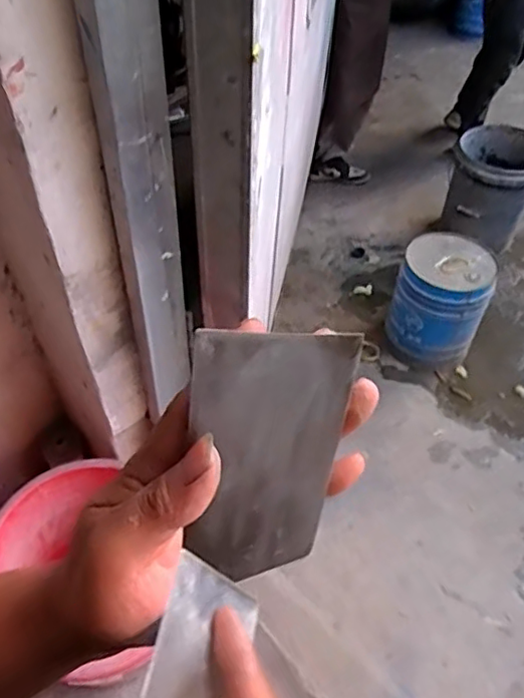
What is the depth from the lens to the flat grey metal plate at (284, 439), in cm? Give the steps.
Opposite edges: (237, 330), (237, 582)
Actual size across the view: about 10.7 cm
Apparent size = 582 - 330 = 252 px
Focal length: about 610 px
Distance = focal length * actual size / apparent size = 610 * 10.7 / 252 = 25.9 cm
